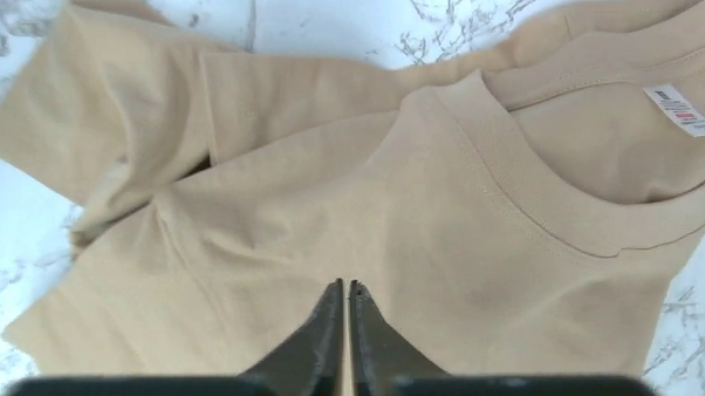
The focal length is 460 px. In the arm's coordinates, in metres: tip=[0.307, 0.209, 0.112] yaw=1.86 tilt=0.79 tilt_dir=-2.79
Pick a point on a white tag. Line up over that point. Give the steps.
White tag: at (665, 95)
Spot straight below the gripper: (353, 273)
Gap right in the picture ≈ 0.141 m
Gap up in the picture ≈ 0.077 m
Picture right, in the arm's axes = (cos(yaw), sin(yaw)) = (cos(1.86), sin(1.86)) = (-0.285, 0.958)
Picture up, in the arm's axes = (-sin(yaw), cos(yaw)) = (-0.958, -0.285)
Move = gap right × picture right + gap up × picture up = 0.141 × (-0.285, 0.958) + 0.077 × (-0.958, -0.285) = (-0.114, 0.113) m
New position = tip + move = (0.307, 0.209) + (-0.114, 0.113) = (0.193, 0.322) m
Distance to move = √((-0.114)² + 0.113²) = 0.161 m
Lined up already (within 0.02 m)? 0.161 ≥ 0.02, so no
